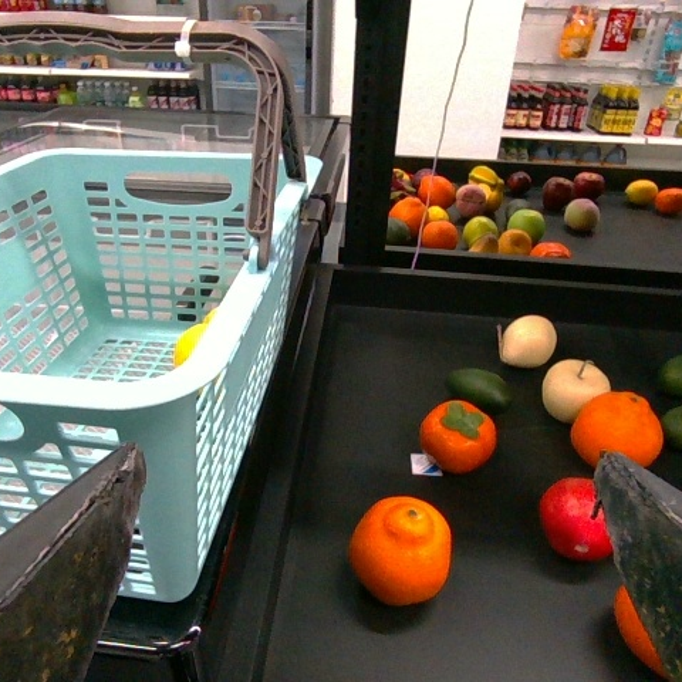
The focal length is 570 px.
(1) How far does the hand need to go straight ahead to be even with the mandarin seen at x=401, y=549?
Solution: 25.3 centimeters
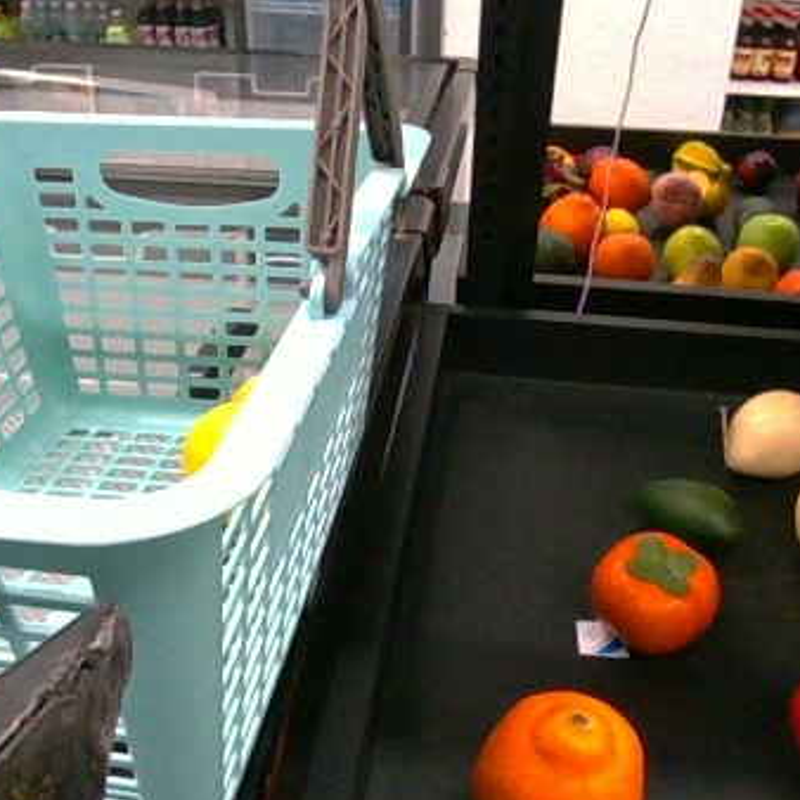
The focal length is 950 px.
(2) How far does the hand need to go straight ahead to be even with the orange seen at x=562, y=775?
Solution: 25.5 centimeters
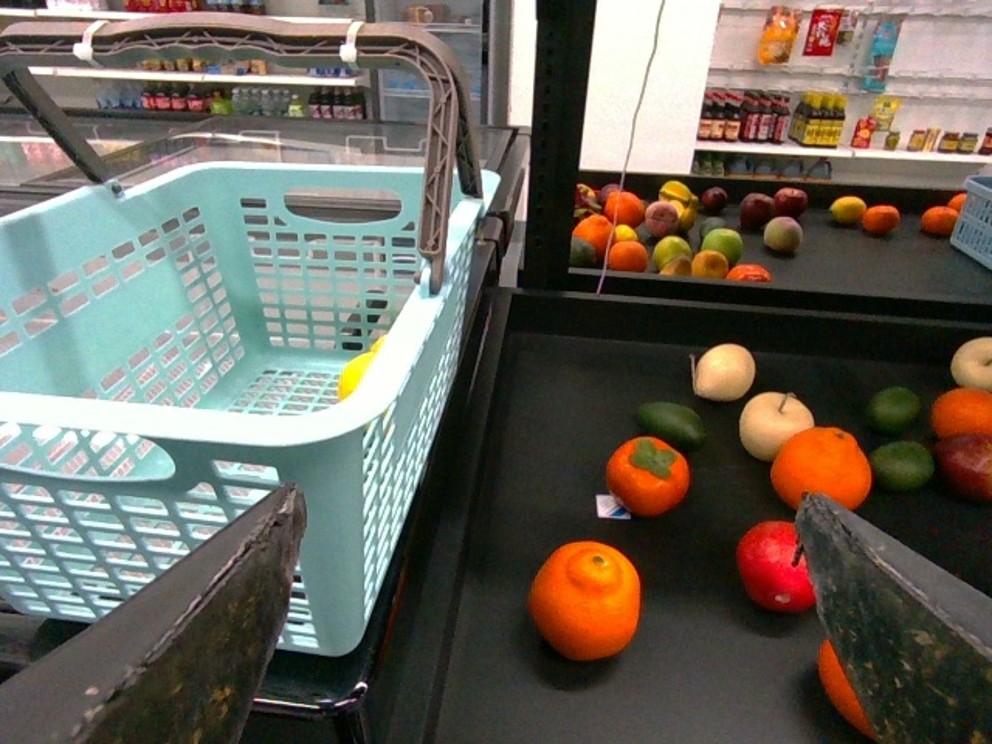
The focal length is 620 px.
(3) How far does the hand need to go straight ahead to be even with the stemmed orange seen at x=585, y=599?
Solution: 25.4 centimeters
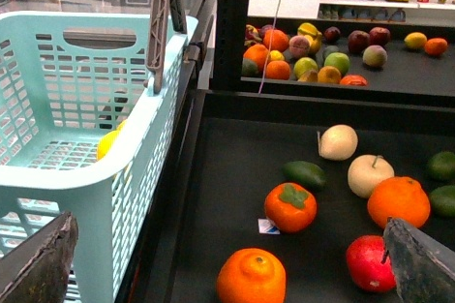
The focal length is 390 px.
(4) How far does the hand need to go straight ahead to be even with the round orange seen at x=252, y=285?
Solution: 25.2 centimeters
